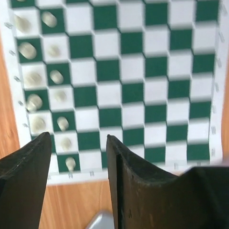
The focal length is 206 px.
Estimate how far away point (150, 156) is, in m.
0.351
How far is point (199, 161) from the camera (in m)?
0.357
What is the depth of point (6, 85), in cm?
30.8
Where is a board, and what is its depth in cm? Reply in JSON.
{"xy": [134, 71], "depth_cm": 31.0}
